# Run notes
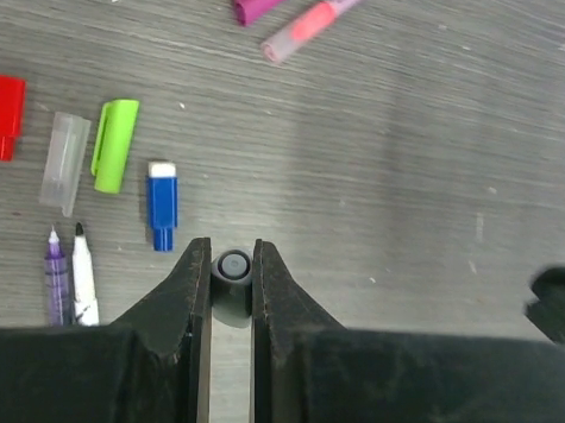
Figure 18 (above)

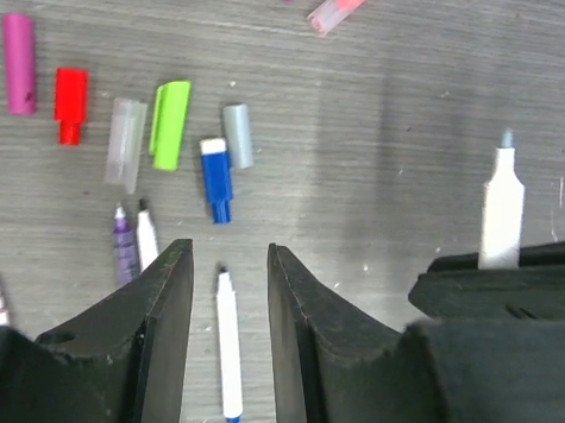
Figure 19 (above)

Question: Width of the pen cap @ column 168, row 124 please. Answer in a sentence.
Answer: The pen cap @ column 168, row 124 is roughly 0.016 meters across.

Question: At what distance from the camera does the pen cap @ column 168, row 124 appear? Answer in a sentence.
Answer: In this image, the depth of the pen cap @ column 168, row 124 is roughly 0.216 meters.

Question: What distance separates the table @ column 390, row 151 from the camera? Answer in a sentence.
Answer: The image puts the table @ column 390, row 151 at a depth of 0.249 meters.

